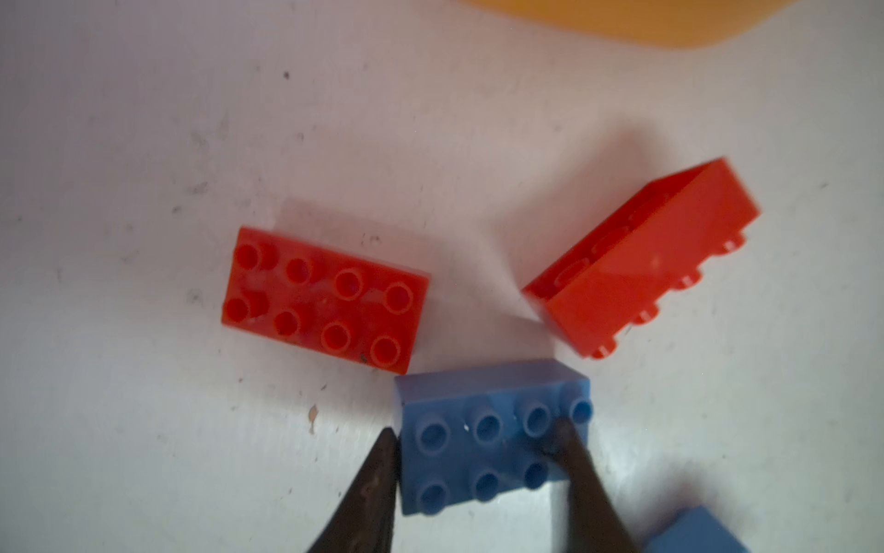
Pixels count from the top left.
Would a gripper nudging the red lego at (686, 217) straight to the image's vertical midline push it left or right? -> left
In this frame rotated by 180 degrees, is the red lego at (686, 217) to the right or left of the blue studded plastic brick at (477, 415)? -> left
